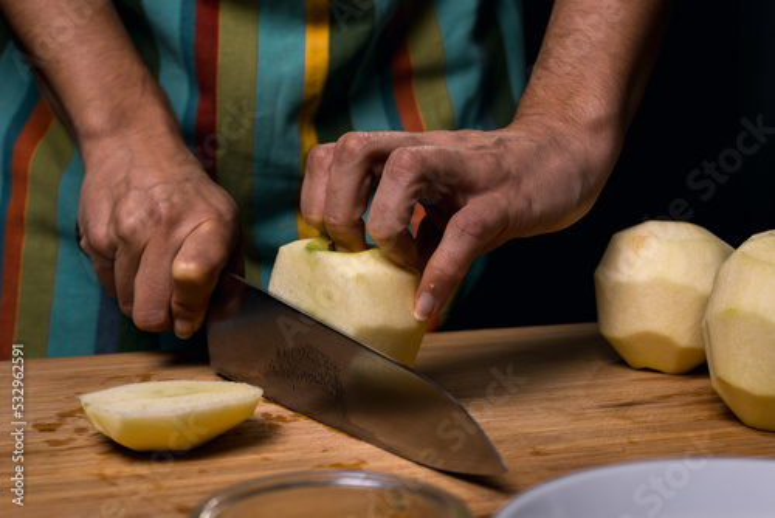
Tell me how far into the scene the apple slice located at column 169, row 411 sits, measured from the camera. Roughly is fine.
58 centimeters
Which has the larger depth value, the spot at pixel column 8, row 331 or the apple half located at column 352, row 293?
The spot at pixel column 8, row 331
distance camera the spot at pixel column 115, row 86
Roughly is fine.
75 centimeters
